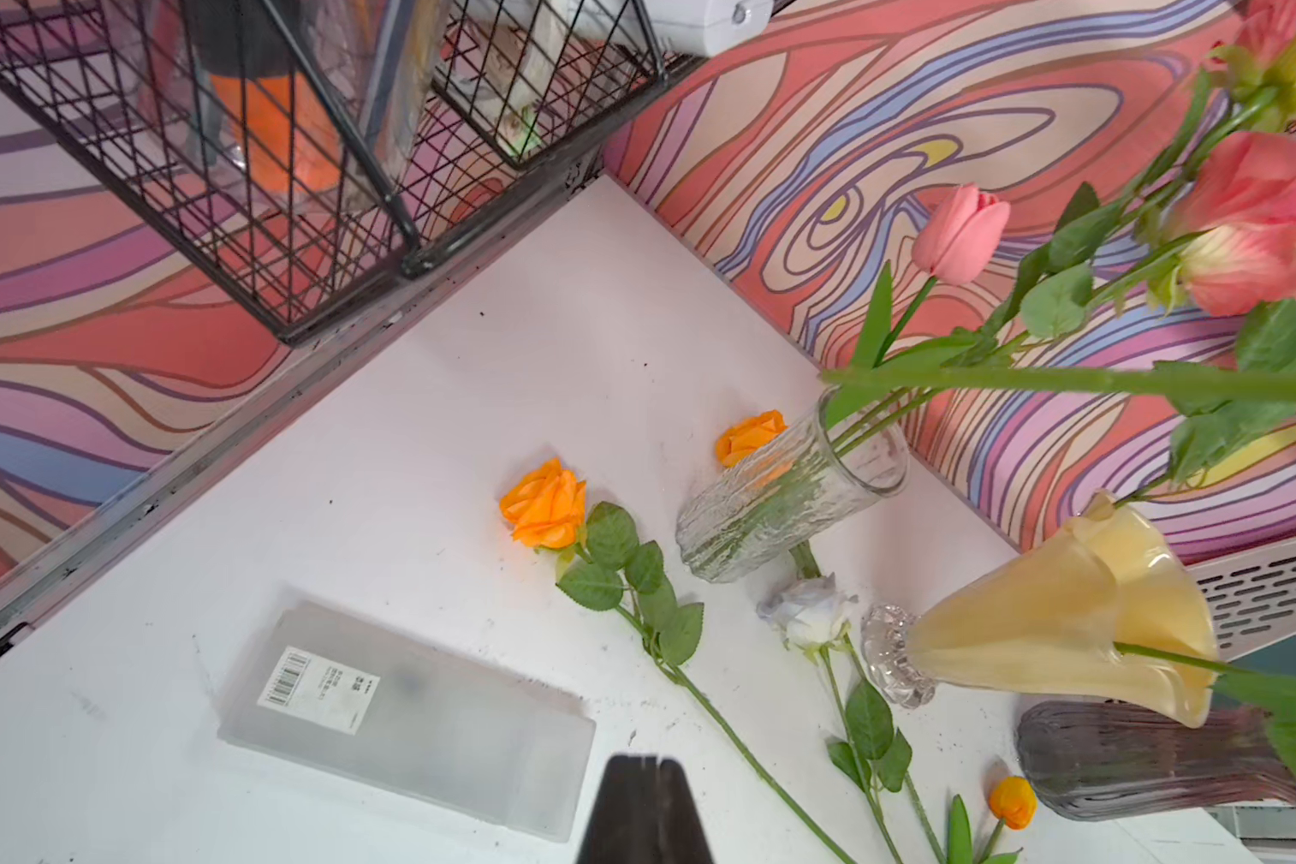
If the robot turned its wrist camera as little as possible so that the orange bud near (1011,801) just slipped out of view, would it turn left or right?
left
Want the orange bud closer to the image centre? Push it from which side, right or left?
right
